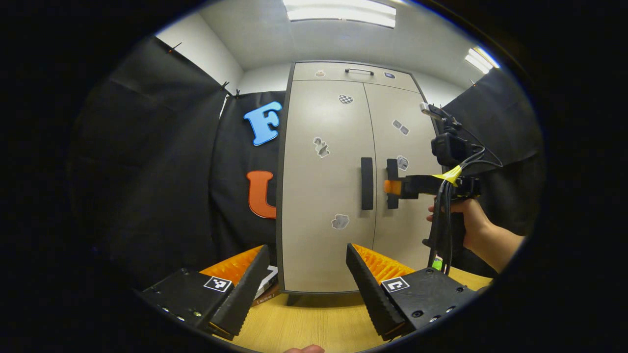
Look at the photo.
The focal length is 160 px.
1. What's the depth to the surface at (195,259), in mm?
519 mm.
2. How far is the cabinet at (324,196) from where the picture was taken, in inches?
14.8 in.
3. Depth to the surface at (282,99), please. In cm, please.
90.6 cm.
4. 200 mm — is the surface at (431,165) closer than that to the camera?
Nope.
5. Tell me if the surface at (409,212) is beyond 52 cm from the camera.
Nope.
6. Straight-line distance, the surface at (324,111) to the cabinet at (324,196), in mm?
266 mm.
